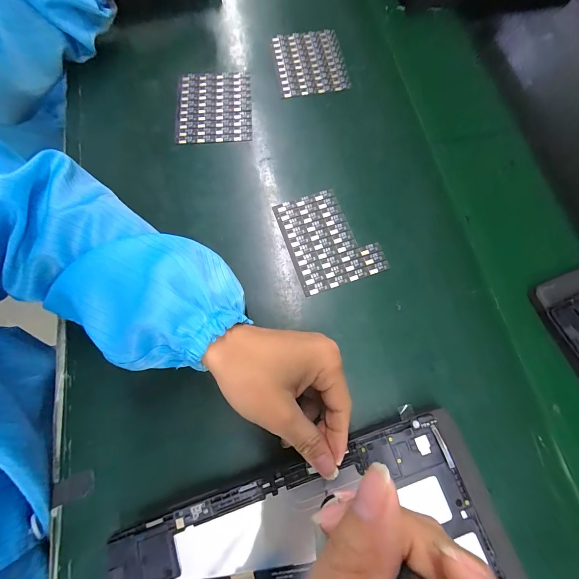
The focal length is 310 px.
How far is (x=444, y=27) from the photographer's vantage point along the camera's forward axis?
17.14 inches

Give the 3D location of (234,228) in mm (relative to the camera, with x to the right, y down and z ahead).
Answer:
(-55, -62, 311)

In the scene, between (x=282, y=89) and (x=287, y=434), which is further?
(x=282, y=89)

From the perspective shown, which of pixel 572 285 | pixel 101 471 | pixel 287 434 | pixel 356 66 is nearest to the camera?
pixel 287 434

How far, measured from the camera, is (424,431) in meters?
0.225

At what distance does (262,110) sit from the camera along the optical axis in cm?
34.6

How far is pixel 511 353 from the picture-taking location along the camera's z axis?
0.272 meters

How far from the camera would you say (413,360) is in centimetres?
27.0

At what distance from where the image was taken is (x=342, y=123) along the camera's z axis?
1.143 feet

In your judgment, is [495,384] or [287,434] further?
[495,384]

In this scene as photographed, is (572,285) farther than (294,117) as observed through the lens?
No

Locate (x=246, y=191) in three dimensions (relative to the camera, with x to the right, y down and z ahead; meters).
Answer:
(-0.045, -0.103, 0.320)

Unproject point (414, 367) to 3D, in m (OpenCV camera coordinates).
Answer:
(0.109, 0.067, 0.268)

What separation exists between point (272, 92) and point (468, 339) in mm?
337

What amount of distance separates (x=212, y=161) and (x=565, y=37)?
1.691 ft

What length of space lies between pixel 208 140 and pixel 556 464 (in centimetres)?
43.4

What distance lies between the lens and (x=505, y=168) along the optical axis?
1.064ft

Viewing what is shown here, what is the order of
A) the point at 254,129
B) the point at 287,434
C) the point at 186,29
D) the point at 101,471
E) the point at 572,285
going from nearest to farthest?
the point at 287,434 < the point at 101,471 < the point at 572,285 < the point at 254,129 < the point at 186,29

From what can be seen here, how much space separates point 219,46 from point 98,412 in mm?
432

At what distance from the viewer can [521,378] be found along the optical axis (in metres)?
0.266

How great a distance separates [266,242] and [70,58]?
33.7 centimetres

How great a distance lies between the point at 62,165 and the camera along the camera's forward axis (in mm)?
236

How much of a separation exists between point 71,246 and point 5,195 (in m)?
0.046
